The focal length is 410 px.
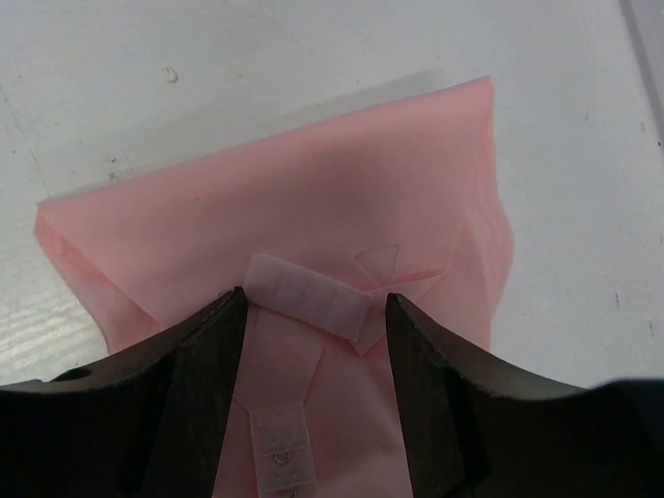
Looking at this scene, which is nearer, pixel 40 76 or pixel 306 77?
pixel 40 76

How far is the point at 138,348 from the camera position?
0.304ft

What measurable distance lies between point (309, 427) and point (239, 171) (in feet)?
0.335

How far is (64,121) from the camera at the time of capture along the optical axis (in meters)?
0.142

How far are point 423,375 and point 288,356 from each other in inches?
2.95

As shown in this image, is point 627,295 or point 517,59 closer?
point 517,59

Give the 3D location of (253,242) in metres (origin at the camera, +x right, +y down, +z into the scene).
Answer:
(-0.029, -0.004, 0.155)

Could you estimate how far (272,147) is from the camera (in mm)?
162

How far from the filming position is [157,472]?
0.078 meters

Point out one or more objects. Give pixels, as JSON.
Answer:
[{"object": "small pale fastening band", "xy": [311, 299]}]

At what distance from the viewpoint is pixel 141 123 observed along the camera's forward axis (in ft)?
0.496

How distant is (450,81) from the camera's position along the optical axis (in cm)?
20.7

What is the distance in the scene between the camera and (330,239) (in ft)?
0.542

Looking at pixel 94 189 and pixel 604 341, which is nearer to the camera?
pixel 94 189

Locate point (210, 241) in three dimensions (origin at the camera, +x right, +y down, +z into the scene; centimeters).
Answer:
(-4.4, -0.4, 15.0)

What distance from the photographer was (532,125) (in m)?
0.227

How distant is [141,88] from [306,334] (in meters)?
0.113
